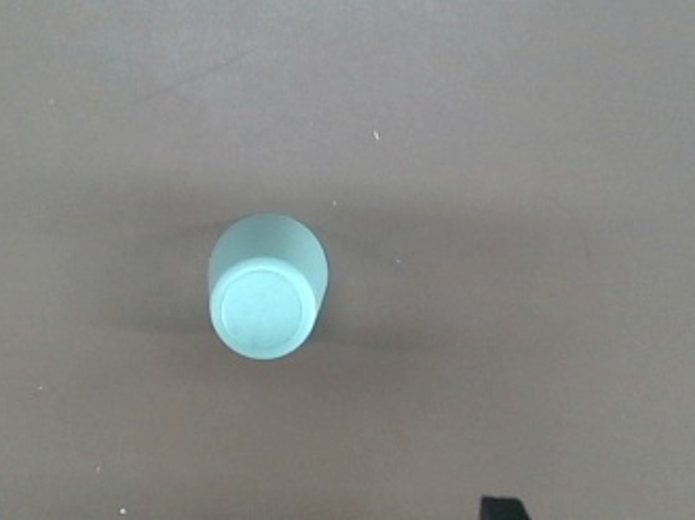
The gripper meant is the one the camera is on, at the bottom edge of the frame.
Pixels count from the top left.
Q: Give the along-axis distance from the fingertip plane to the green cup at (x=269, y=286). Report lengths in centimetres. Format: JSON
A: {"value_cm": 26.7}
